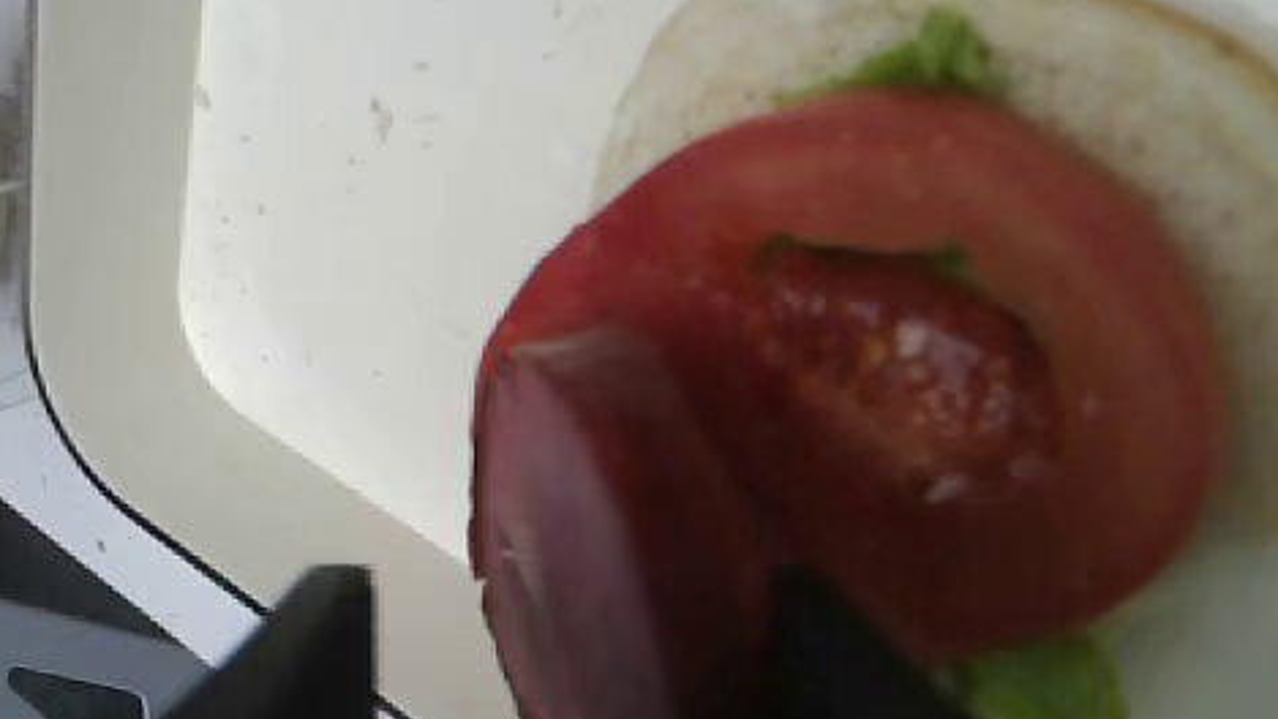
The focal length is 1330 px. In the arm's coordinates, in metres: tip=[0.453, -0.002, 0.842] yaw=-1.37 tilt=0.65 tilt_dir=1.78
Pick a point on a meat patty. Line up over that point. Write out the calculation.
Meat patty: pixel (619, 592)
Going straight down, the gripper lands at: (569, 672)
Gap right in the image: about 0.007 m
Gap up in the image: about 0.012 m
Image right, in the arm's axes = (cos(yaw), sin(yaw)) = (cos(-1.37), sin(-1.37)) = (0.199, -0.980)
Image up, in the arm's axes = (-sin(yaw), cos(yaw)) = (0.980, 0.199)
Move = gap right * image right + gap up * image up = 0.007 * (0.199, -0.980) + 0.012 * (0.980, 0.199) = (0.013, -0.004) m
Target = tip + move = (0.453, -0.002) + (0.013, -0.004) = (0.466, -0.006) m
Distance to move = sqrt(0.013^2 + (-0.004)^2) = 0.014 m
Already lined up (within 0.02 m)? 0.014 < 0.02, so yes
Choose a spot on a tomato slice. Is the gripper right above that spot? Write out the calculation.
Tomato slice: pixel (976, 398)
Going straight down, the gripper lands at: (569, 672)
Gap right in the image: about 0.021 m
Gap up in the image: about 0.020 m
Image right, in the arm's axes = (cos(yaw), sin(yaw)) = (cos(-1.37), sin(-1.37)) = (0.199, -0.980)
Image up, in the arm's axes = (-sin(yaw), cos(yaw)) = (0.980, 0.199)
Move = gap right * image right + gap up * image up = 0.021 * (0.199, -0.980) + 0.020 * (0.980, 0.199) = (0.024, -0.017) m
Target = tip + move = (0.453, -0.002) + (0.024, -0.017) = (0.477, -0.019) m
Distance to move = sqrt(0.024^2 + (-0.017)^2) = 0.029 m
Lined up (within 0.02 m)? 0.029 >= 0.02, so no
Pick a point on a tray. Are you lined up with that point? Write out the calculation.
Tray: pixel (129, 104)
Going straight down, the gripper lands at: (569, 672)
Gap right in the image: about -0.122 m
Gap up in the image: about 0.025 m
Image right, in the arm's axes = (cos(yaw), sin(yaw)) = (cos(-1.37), sin(-1.37)) = (0.199, -0.980)
Image up, in the arm's axes = (-sin(yaw), cos(yaw)) = (0.980, 0.199)
Move = gap right * image right + gap up * image up = -0.122 * (0.199, -0.980) + 0.025 * (0.980, 0.199) = (0.000, 0.125) m
Target = tip + move = (0.453, -0.002) + (0.000, 0.125) = (0.453, 0.123) m
Distance to move = sqrt(0.000^2 + 0.125^2) = 0.125 m
Lined up (within 0.02 m)? 0.125 >= 0.02, so no
